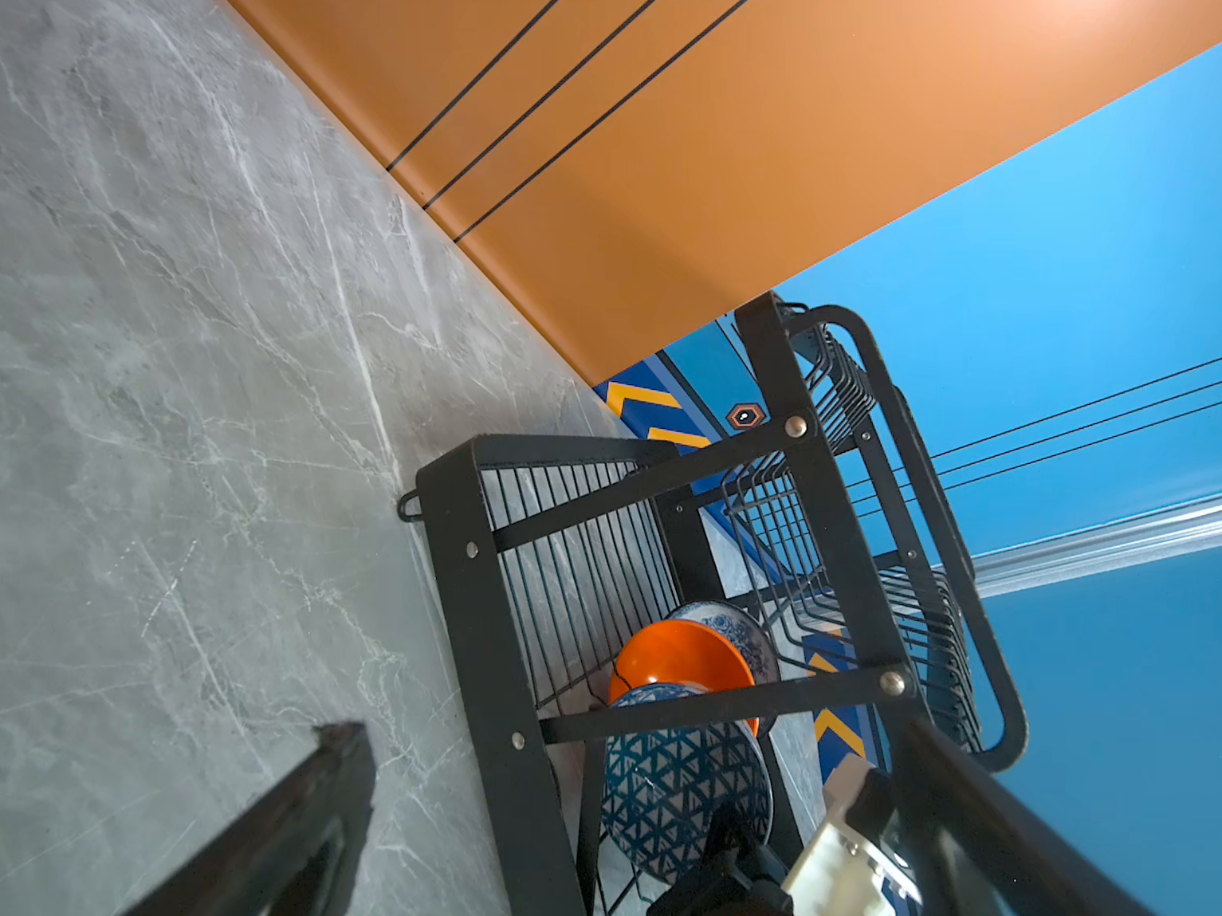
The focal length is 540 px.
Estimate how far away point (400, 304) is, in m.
0.389
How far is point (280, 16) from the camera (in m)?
0.383
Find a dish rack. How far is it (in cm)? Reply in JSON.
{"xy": [553, 569], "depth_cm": 42.9}
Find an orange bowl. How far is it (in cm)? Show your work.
Pixel: (681, 652)
Edge pixels: (614, 664), (738, 650)
Span in the image = √((738 − 614)² + (664 − 650)²) = 125 px
Real span ≈ 9.5 cm
Depth = focal length × real span / span in the image = 540 × 9.5 / 125 = 41.0 cm
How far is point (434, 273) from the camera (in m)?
0.429
